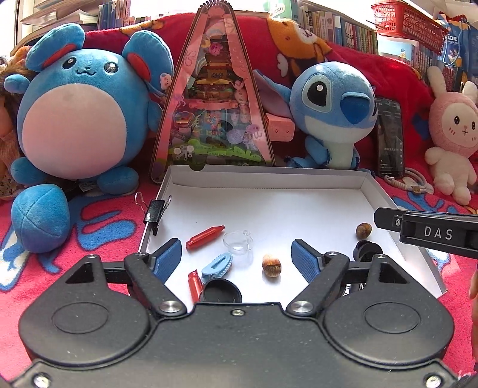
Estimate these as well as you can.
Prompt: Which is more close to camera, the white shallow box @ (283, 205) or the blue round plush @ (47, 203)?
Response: blue round plush

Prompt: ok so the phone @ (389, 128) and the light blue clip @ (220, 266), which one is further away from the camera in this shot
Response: phone

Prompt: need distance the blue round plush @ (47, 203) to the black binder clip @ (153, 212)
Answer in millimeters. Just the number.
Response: 123

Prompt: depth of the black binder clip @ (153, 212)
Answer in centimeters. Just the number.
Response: 21

